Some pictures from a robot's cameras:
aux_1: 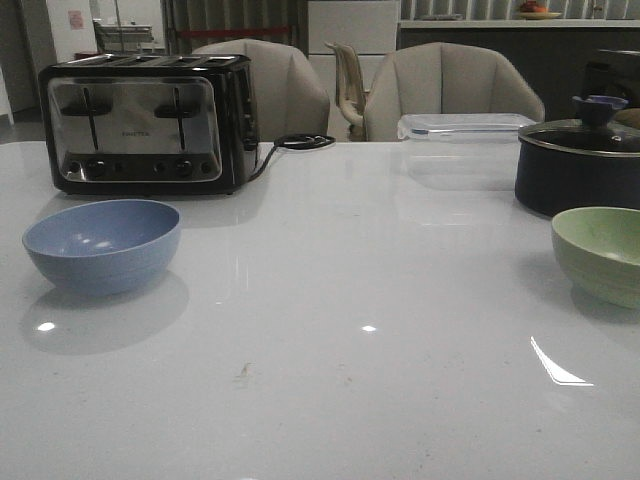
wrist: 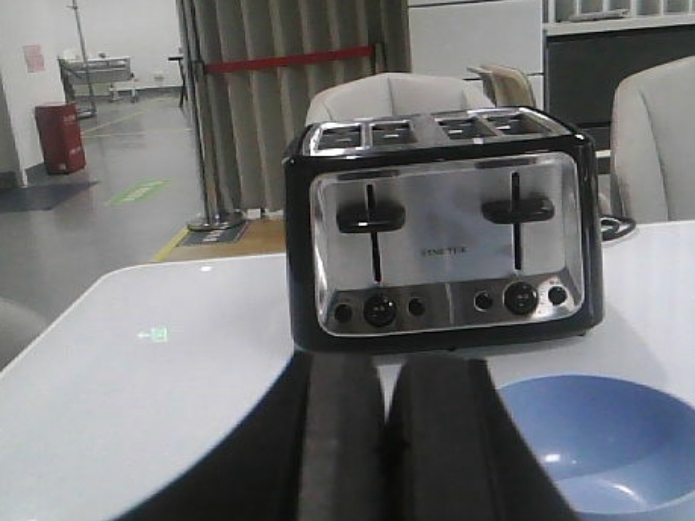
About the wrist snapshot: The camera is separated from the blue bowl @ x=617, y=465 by 43 cm.
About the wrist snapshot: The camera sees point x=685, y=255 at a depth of 81 cm.
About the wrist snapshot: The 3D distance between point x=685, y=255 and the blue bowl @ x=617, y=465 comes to 45 cm.
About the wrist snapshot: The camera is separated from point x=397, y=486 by 9 cm.
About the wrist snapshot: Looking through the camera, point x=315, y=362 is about 11 cm away.
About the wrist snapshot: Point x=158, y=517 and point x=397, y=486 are 3 cm apart.
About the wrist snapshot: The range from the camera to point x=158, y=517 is 7 cm.
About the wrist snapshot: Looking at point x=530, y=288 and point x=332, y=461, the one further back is point x=530, y=288.
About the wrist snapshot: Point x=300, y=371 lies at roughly 11 cm from the camera.
